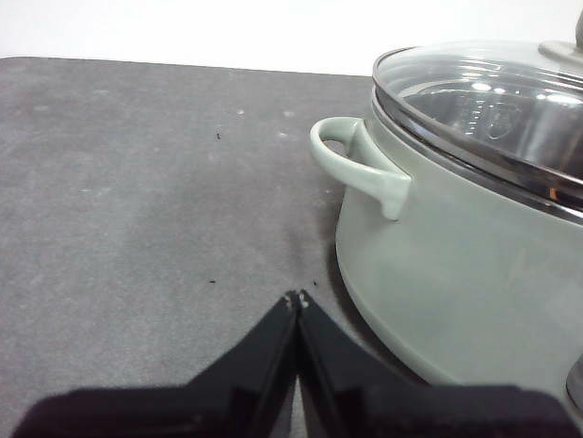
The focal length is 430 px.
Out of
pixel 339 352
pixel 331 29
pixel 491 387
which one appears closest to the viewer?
pixel 491 387

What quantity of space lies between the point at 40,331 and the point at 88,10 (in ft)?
1.88

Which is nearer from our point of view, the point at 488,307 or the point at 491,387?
the point at 491,387

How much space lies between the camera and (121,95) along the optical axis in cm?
57.3

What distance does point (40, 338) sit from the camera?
251 millimetres

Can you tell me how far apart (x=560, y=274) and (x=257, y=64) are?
658mm

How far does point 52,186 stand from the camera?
380 mm

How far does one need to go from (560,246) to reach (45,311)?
0.914 ft

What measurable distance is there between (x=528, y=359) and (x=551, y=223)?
65 mm

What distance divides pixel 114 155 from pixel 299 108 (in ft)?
0.85

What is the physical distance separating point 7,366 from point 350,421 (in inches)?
9.57

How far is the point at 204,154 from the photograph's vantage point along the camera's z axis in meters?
0.46

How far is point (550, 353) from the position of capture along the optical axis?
17.7 cm

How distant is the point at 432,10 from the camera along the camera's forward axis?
0.72 m

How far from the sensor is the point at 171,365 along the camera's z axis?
0.24 meters

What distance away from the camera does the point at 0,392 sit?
0.22 m

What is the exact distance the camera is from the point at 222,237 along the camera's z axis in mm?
342

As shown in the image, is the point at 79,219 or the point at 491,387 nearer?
the point at 491,387

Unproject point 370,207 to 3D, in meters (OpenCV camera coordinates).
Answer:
(0.042, -0.006, 0.229)

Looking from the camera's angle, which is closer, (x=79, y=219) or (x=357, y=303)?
(x=357, y=303)

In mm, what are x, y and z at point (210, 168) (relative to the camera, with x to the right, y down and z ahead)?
(-82, -51, 432)

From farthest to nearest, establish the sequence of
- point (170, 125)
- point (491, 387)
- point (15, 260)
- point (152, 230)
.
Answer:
point (170, 125)
point (152, 230)
point (15, 260)
point (491, 387)

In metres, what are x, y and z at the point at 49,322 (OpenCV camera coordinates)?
(-0.146, 0.063, 0.261)
